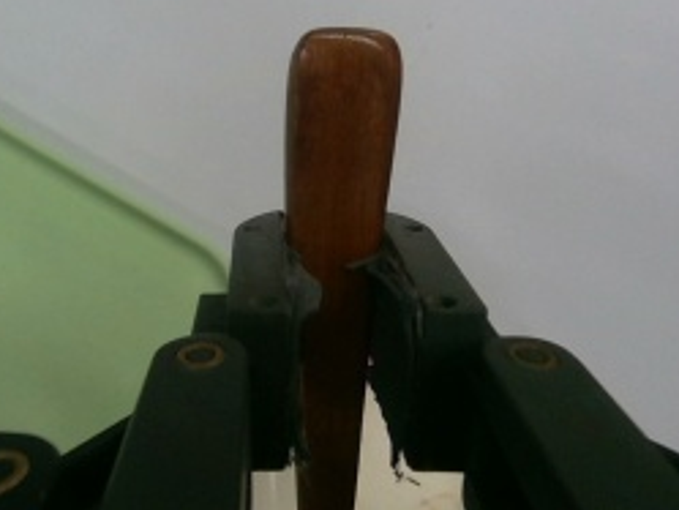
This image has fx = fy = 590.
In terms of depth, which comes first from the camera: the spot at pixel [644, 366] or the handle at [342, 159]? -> That would be the handle at [342, 159].
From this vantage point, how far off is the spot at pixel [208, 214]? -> About 25.4 centimetres from the camera.
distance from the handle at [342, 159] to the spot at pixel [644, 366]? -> Straight line: 23.6 centimetres.
